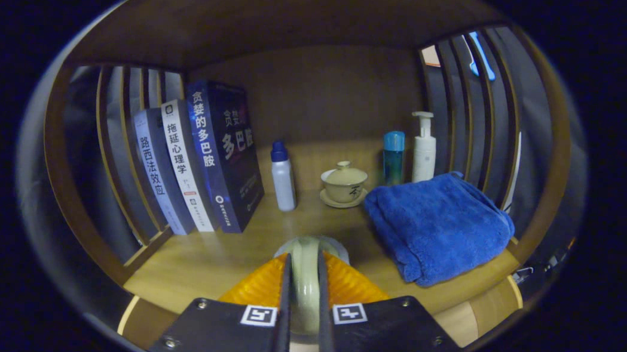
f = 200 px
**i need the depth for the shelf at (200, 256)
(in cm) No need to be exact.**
Approximately 22 cm.

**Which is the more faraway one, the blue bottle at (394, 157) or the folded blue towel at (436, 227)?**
The blue bottle lies farther out.

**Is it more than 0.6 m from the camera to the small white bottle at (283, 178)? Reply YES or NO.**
NO

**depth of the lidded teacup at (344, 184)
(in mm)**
311 mm from the camera.

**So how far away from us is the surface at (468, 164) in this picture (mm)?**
I'd estimate 251 mm.

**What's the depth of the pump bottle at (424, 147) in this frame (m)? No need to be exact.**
Approximately 0.32 m.

